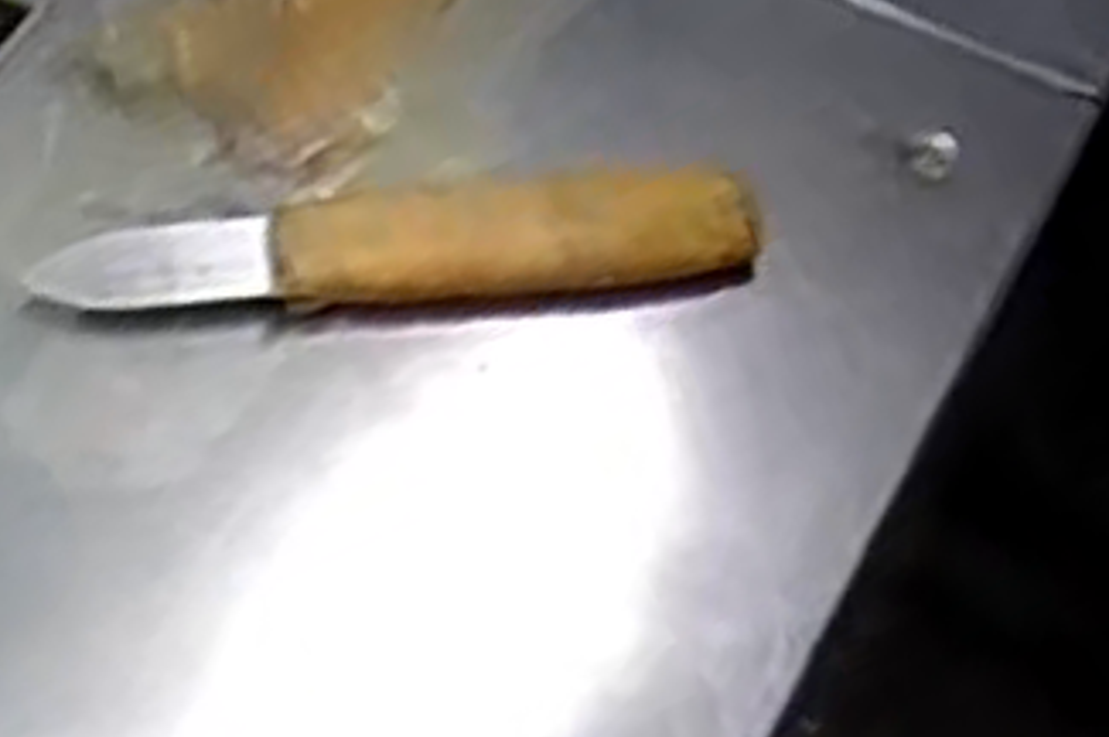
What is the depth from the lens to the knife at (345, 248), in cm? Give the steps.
Opposite edges: (27, 276), (760, 220)
Real size across the line of sight ~ 16.6 cm
Size in the image = sqrt((760 - 27)**2 + (276 - 220)**2) = 735 px
Focal length ~ 2120 px
Depth = focal length * real size / size in the image = 2120 * 16.6 / 735 = 47.9 cm
